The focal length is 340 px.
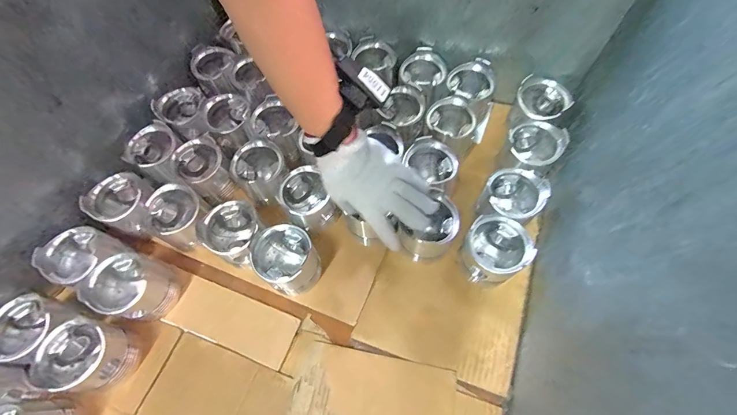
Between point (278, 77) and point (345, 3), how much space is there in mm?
341

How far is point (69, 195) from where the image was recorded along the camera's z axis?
52.1 centimetres

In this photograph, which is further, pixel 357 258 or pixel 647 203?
pixel 357 258

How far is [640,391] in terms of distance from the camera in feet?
0.770

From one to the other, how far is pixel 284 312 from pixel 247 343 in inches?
2.62

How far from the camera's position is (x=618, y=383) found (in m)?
0.256

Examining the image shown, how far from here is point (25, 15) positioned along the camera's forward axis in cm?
40.5

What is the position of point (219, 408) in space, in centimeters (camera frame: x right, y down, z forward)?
(-20.5, 27.6, 46.8)

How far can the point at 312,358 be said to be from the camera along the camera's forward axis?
48.2cm

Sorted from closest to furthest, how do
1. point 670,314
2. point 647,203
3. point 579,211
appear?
point 670,314 < point 647,203 < point 579,211

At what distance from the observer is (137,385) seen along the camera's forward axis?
480mm

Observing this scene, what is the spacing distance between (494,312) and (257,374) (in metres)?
0.348

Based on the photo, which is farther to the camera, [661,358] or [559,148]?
[559,148]

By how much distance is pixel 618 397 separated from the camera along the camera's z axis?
252mm

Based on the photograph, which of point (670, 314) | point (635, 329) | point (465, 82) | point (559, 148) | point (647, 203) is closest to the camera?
point (670, 314)

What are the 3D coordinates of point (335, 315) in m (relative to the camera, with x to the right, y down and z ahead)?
(-0.050, 0.161, 0.508)

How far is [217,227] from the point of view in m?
0.529

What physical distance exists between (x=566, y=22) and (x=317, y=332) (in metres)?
0.581

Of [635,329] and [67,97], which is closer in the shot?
[635,329]

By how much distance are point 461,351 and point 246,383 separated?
303 mm

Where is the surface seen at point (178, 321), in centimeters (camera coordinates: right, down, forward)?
(-29.3, 17.5, 52.3)

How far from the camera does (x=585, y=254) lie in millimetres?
372

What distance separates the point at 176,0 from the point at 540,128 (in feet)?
2.109
